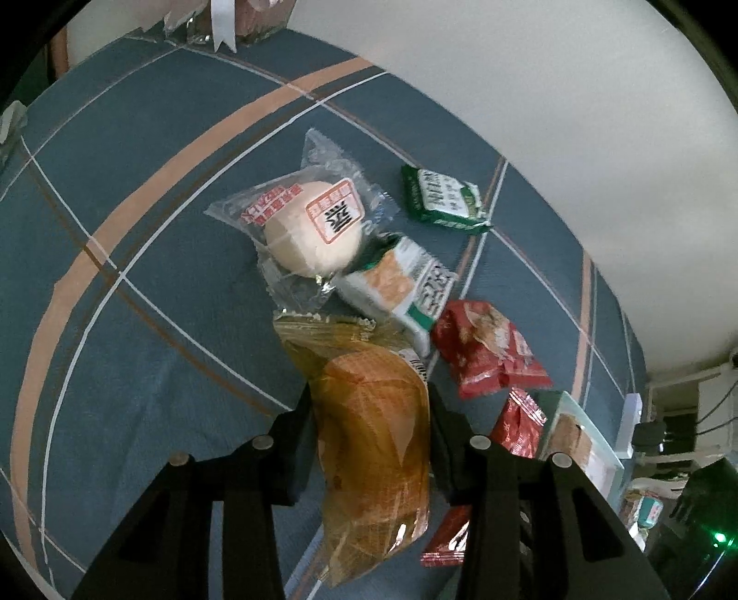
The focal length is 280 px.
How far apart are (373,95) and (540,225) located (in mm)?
255

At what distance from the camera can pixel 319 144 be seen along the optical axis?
14.3 cm

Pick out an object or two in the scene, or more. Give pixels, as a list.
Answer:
- green indicator light (717,538)

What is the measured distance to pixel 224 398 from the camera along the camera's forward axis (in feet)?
0.45

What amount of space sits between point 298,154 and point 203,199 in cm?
8.0

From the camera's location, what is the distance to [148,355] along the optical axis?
0.12m

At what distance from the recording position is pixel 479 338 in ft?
0.56

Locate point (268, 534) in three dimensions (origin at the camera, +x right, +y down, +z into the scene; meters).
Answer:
(-0.022, 0.048, 0.046)

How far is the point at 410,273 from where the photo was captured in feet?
0.55

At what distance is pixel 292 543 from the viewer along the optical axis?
0.13m

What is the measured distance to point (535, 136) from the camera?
0.27 meters

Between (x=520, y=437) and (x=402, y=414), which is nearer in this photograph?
(x=402, y=414)

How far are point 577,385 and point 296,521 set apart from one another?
0.32 m

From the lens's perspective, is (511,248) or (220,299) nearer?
(220,299)

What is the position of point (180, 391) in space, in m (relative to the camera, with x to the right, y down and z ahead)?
(-0.102, 0.040, 0.126)

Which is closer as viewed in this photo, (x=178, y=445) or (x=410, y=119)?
(x=178, y=445)

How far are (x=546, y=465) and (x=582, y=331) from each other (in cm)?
31.7

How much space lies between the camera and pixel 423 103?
0.27m
